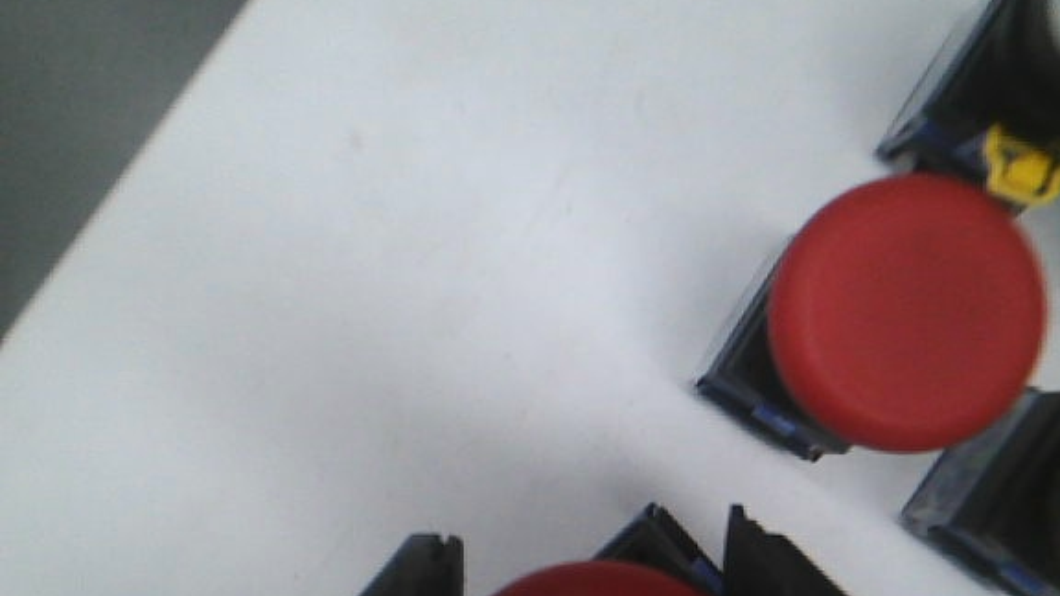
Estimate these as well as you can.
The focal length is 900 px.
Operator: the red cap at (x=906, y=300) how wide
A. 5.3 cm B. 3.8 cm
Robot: B. 3.8 cm
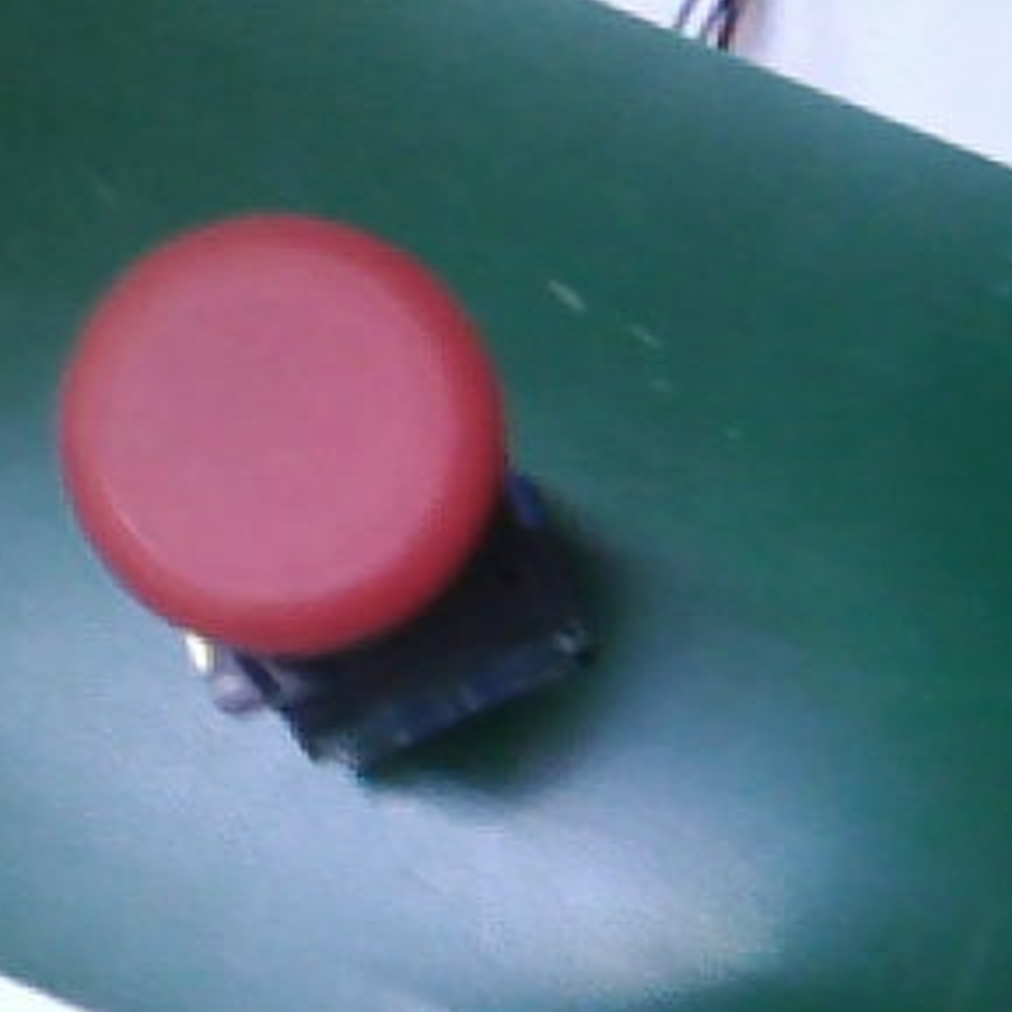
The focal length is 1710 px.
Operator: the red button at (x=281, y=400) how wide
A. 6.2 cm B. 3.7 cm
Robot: B. 3.7 cm
